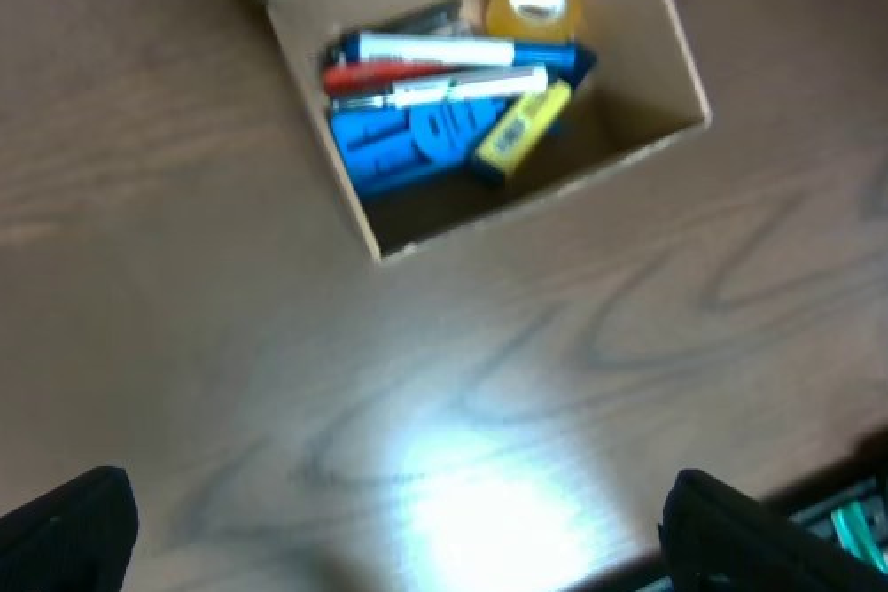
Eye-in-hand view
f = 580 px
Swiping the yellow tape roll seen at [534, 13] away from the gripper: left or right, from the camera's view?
right
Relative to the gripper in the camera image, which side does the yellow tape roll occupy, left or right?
right
